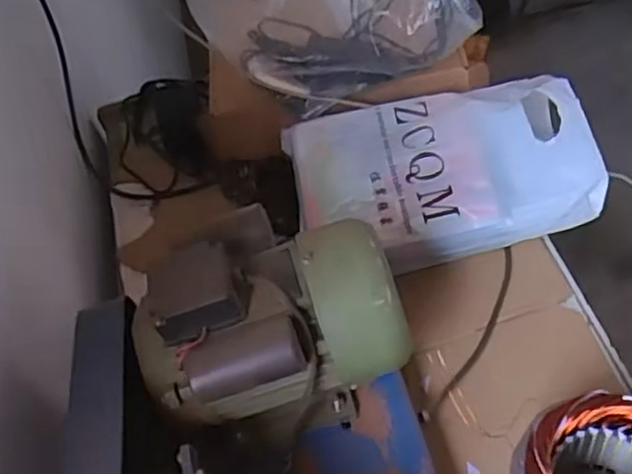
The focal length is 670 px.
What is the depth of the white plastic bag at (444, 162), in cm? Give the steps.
Edge pixels: (299, 210), (596, 139)
True size ≈ 37.4 cm
Apparent size = √((596 − 299)² + (210 − 139)²) = 305 px
Distance = focal length × true size ÷ apparent size = 670 × 37.4 ÷ 305 = 82.2 cm
